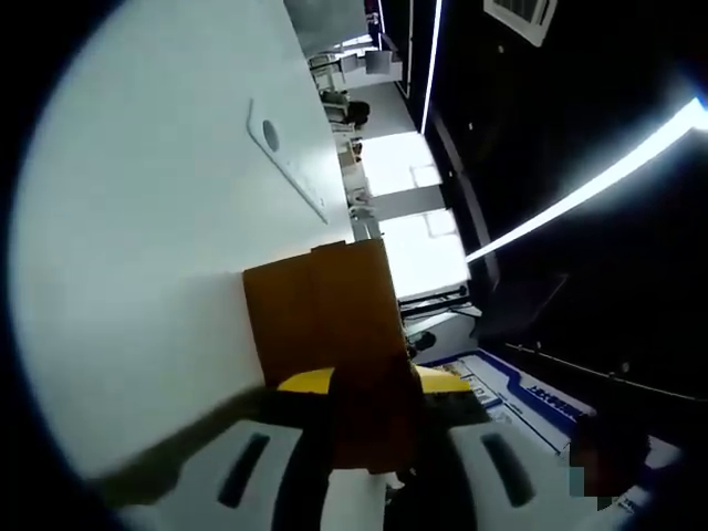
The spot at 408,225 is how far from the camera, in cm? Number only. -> 500.9
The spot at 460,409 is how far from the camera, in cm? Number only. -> 7.1
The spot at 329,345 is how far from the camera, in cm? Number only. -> 11.7
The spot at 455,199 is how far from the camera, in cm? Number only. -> 484.7
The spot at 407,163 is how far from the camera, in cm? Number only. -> 507.4
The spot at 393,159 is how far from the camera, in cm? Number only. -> 506.8
